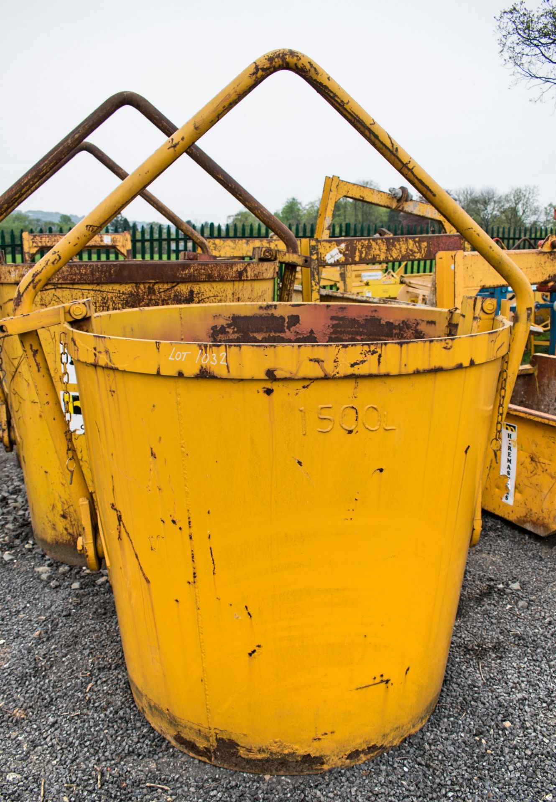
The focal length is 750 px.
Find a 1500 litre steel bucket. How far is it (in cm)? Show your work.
Pixel: (281, 482)
Edge pixels: (264, 61), (292, 768)
Size in the image = sqrt((292 - 264)^2 + (768 - 61)^2) = 708 px
Real size ≈ 214.7 cm
Depth = focal length * real size / size in the image = 750 * 214.7 / 708 = 227.4 cm
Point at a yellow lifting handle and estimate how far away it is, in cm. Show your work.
Pixel: (186, 142)
Edge pixels: (21, 282), (431, 178)
Size in the image = sqrt((431 - 21)^2 + (282 - 178)^2) = 423 px
Real size ≈ 132.0 cm
Depth = focal length * real size / size in the image = 750 * 132.0 / 423 = 234.0 cm
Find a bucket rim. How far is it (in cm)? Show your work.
Pixel: (282, 354)
Edge pixels: (70, 351), (507, 351)
Size in the image = 507 - 70 = 437 px
Real size ≈ 118.8 cm
Depth = focal length * real size / size in the image = 750 * 118.8 / 437 = 203.9 cm
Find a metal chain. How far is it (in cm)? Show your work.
Pixel: (67, 403)
Edge pixels: (62, 331), (70, 483)
Size in the image = sqrt((70 - 62)^2 + (483 - 331)^2) = 152 px
Real size ≈ 53.4 cm
Depth = focal length * real size / size in the image = 750 * 53.4 / 152 = 263.5 cm
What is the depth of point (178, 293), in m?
3.50
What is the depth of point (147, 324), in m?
2.99
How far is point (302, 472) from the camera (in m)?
2.11
